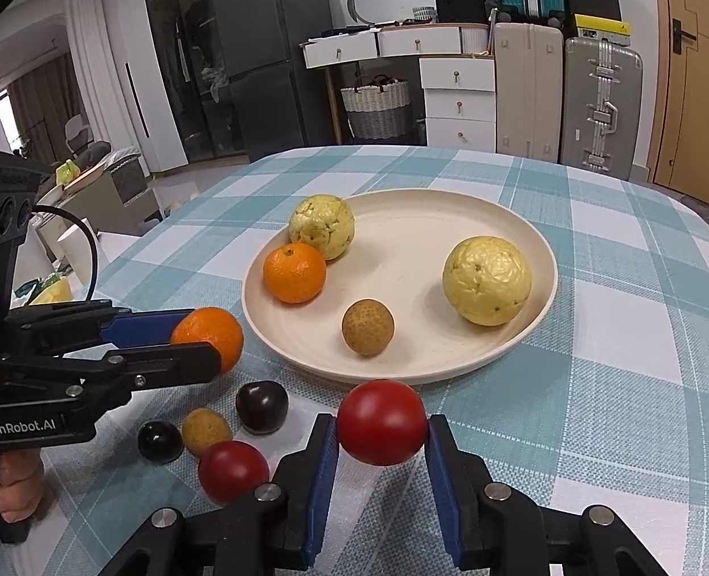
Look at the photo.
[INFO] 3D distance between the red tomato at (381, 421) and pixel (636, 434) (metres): 0.136
